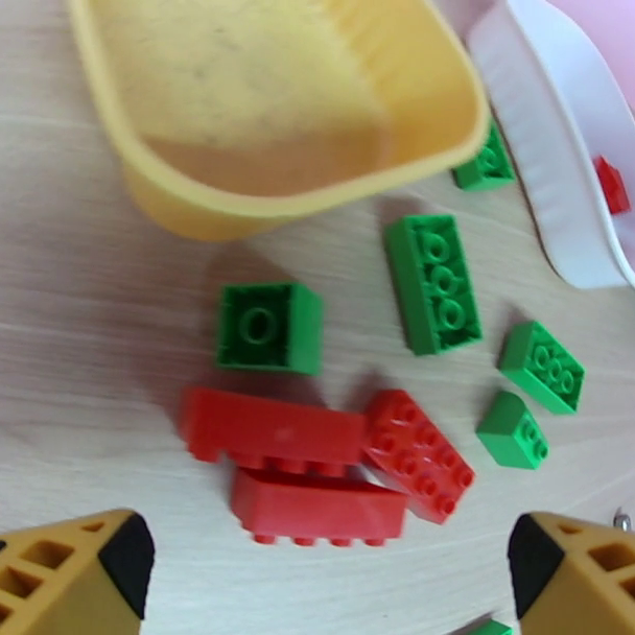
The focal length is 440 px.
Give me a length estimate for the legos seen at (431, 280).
It's 6.4 cm long.
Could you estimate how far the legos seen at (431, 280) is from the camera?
Roughly 19.7 cm from the viewpoint.
